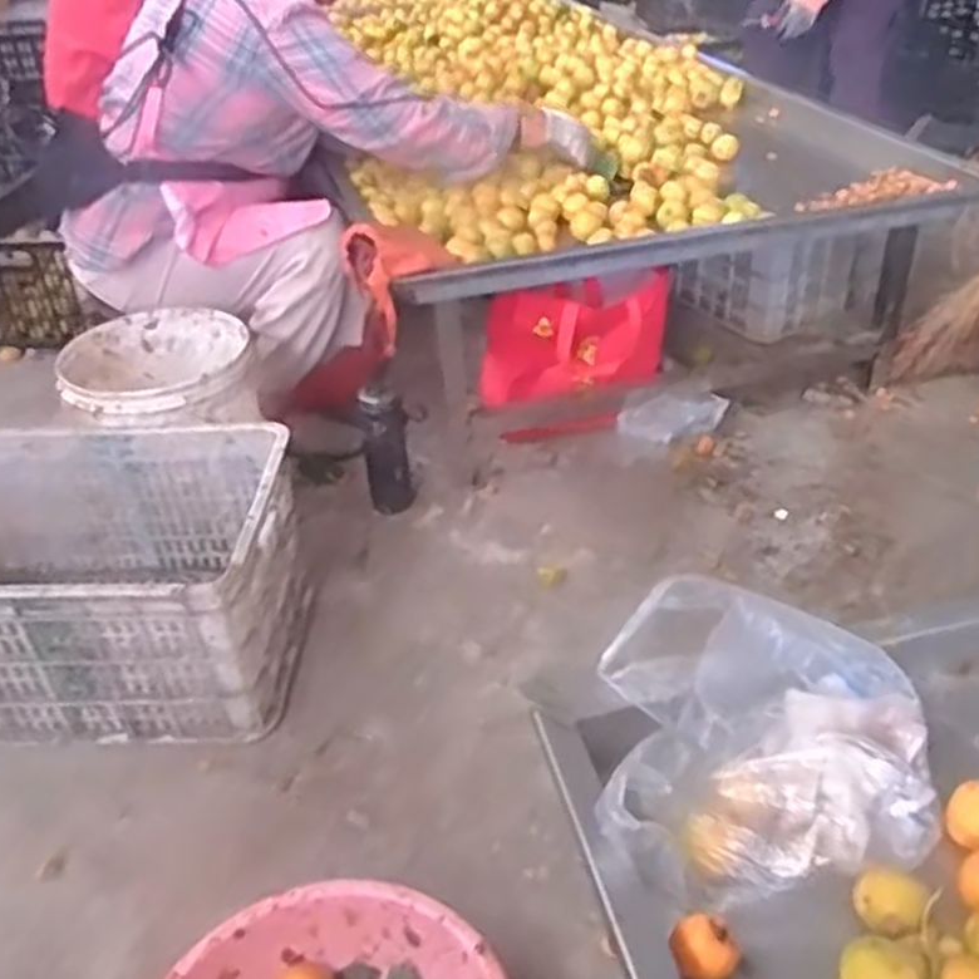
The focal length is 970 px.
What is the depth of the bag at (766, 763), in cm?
65.8
